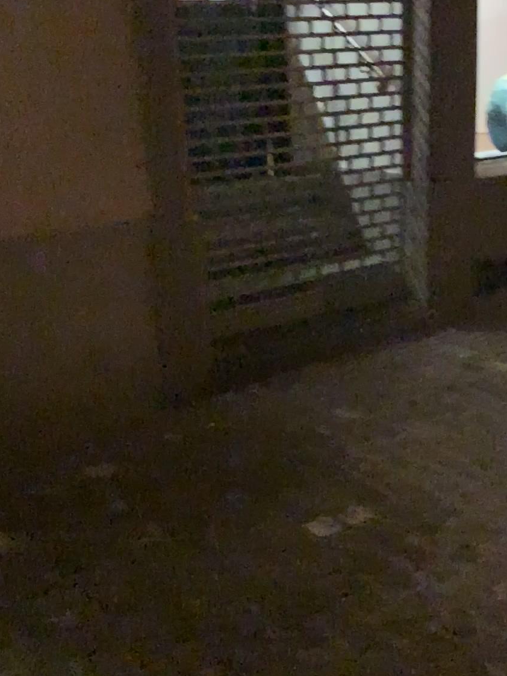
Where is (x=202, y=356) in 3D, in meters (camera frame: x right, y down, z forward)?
(-0.20, 0.07, 3.74)

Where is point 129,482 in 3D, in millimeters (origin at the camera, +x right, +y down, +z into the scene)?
(-400, 469, 3119)

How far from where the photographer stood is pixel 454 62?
4068 millimetres

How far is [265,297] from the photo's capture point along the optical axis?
4049 millimetres

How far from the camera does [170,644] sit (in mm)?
2299

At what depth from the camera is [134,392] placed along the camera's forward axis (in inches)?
141

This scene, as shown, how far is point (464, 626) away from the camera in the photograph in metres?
2.27

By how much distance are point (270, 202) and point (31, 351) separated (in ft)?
3.96

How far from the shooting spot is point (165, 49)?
3399 mm

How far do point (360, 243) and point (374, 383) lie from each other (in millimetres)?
797

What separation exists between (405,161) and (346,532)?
2038 mm

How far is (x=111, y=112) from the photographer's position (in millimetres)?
3339

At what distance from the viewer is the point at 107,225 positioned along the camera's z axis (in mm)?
3410

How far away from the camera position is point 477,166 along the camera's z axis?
4453 mm

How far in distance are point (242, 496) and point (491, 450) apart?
0.83m

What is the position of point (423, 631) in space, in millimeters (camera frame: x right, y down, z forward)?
(408, 705, 2267)
